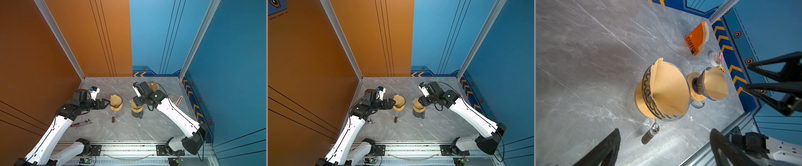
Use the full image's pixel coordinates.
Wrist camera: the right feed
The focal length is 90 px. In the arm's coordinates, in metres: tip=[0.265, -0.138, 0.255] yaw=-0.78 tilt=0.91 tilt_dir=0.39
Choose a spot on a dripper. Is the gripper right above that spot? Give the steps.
Dripper: pixel (646, 86)
Where the gripper would land: (629, 123)
Offset right in the picture ≈ -0.007 m (as if seen from straight overhead; perspective puts the point's pixel right of the landing spot)
Offset up in the picture ≈ 0.061 m
Picture right, in the arm's axes = (cos(yaw), sin(yaw)) = (cos(-0.78), sin(-0.78)) = (0.711, -0.703)
Picture up, in the arm's axes = (-sin(yaw), cos(yaw)) = (0.703, 0.711)
Move = offset right × picture right + offset up × picture up = -0.007 × (0.711, -0.703) + 0.061 × (0.703, 0.711) = (0.038, 0.048) m
New position = tip + move = (0.265, -0.138) + (0.038, 0.048) = (0.303, -0.090) m
Length of the move = √(0.038² + 0.048²) = 0.061 m
Lined up (within 0.02 m)? 0.061 ≥ 0.02, so no
